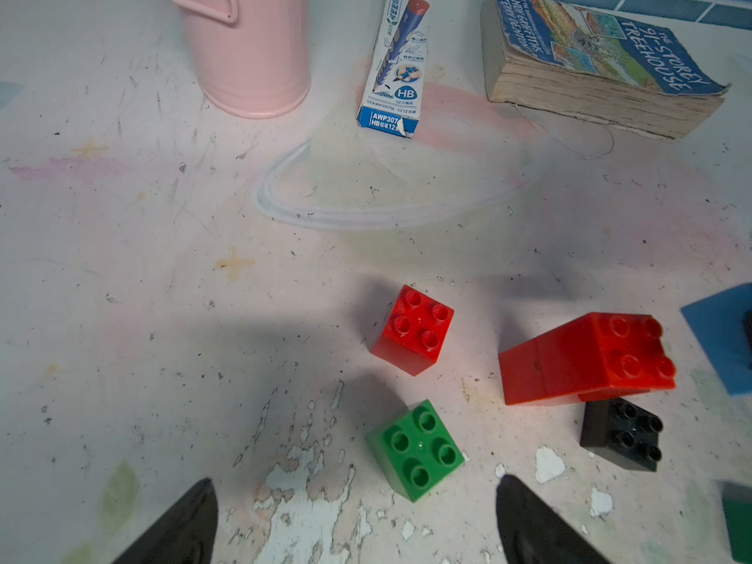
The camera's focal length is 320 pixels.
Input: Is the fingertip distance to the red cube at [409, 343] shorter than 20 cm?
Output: Yes
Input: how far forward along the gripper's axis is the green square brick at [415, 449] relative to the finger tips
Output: 4.2 cm
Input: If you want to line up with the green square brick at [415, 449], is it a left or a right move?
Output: Right
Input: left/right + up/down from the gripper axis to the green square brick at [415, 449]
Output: Right: 2.8 cm, down: 3.8 cm
